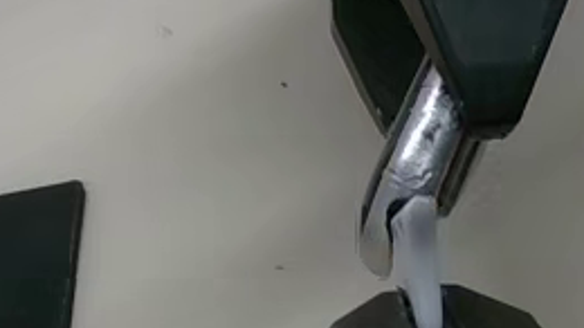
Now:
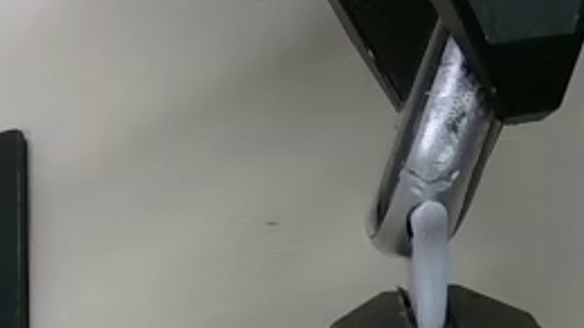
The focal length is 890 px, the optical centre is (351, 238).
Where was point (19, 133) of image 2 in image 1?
[79, 184]
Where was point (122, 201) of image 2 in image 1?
[159, 248]
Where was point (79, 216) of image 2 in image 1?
[123, 259]
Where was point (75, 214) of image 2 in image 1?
[119, 257]
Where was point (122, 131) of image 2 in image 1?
[166, 193]
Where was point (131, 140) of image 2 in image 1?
[172, 201]
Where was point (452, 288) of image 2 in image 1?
on the gripper
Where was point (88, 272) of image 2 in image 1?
[124, 304]
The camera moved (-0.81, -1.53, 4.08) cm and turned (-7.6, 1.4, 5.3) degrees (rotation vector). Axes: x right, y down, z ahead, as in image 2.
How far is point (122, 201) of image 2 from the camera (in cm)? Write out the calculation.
Same point in image 1: (159, 248)
Lens distortion: small
Corrected for the turn = (159, 248) rotated by (7.6, -1.4, -5.3) degrees = (131, 148)
Parallax in y = 148 - 201 = -53 px
Pixels from centre = 148 - 238 = -90 px
Depth = (focal length · move down - pixels from centre · move ahead) / parallax = (890 · (-1.53) - (-90) · 4.08) / (-53) = (-1361.7 - (-367.2)) / (-53) = -994.5 / (-53) = 18.8 cm
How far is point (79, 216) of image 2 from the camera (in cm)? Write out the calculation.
Same point in image 1: (123, 259)
Lens distortion: small
Corrected for the turn = (123, 259) rotated by (7.6, -1.4, -5.3) degrees = (96, 163)
Parallax in y = 163 - 216 = -53 px
Pixels from centre = 163 - 238 = -75 px
Depth = (focal length · move down - pixels from centre · move ahead) / parallax = (890 · (-1.53) - (-75) · 4.08) / (-53) = (-1361.7 - (-306)) / (-53) = -1055.7 / (-53) = 19.9 cm
